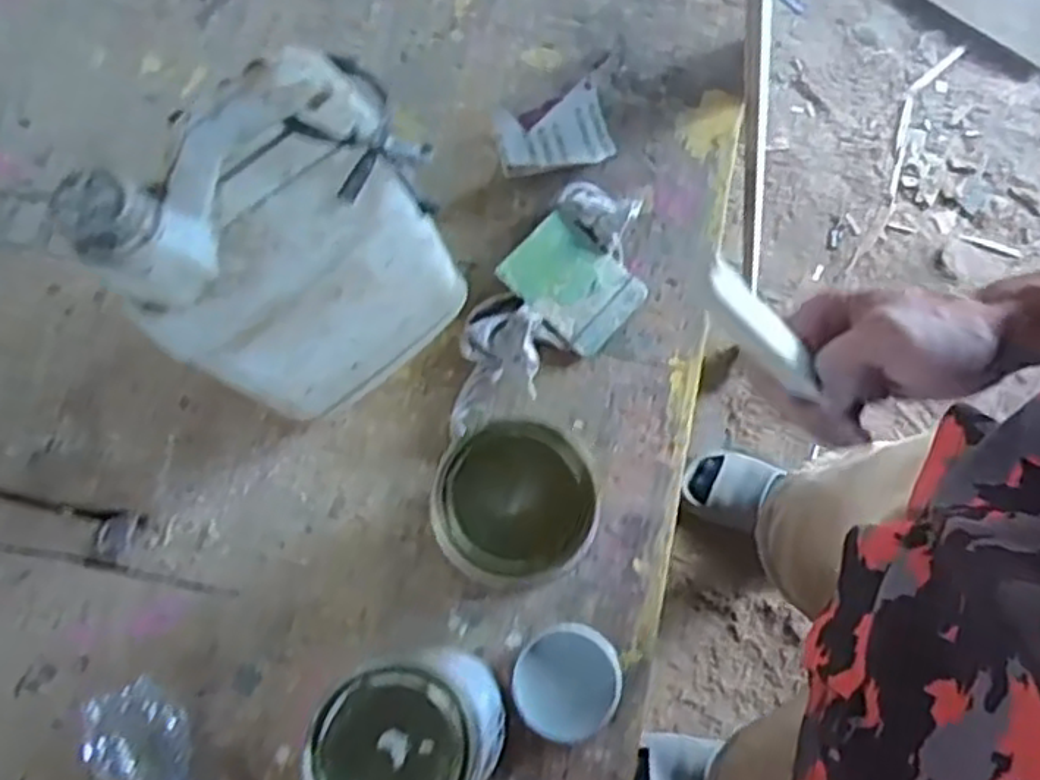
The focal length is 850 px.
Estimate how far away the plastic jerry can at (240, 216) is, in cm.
57.7
